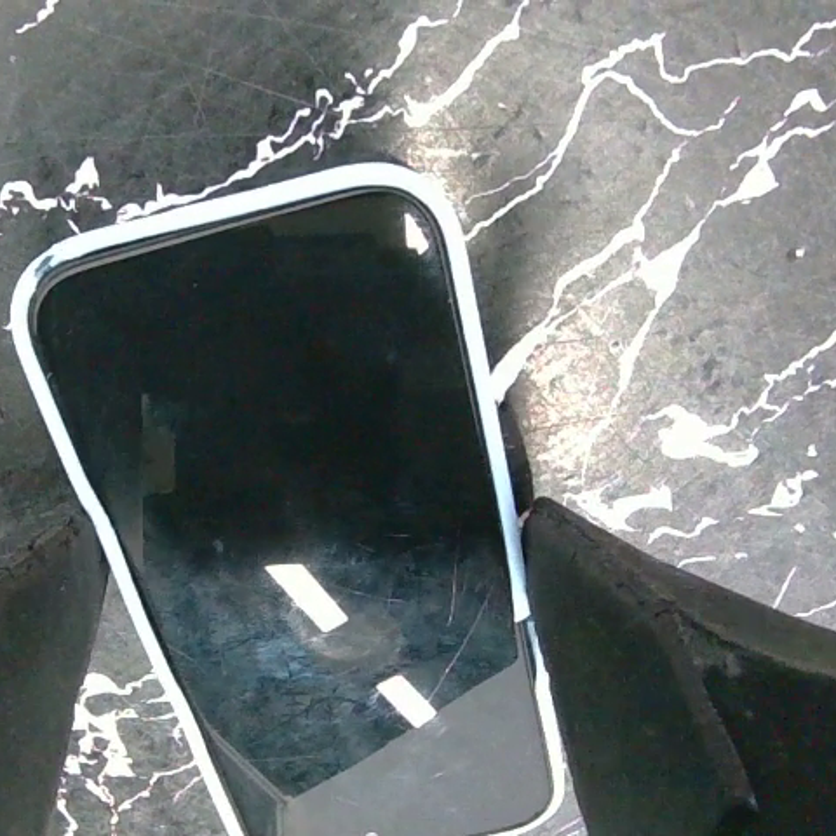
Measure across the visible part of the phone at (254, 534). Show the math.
Real size ≈ 7.9 cm
Edges: (111, 563), (509, 483)
Size in pixels = √((509 - 111)² + (563 - 483)²) = 406 px
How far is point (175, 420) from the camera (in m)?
0.136
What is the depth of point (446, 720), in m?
0.165
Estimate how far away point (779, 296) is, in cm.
13.5
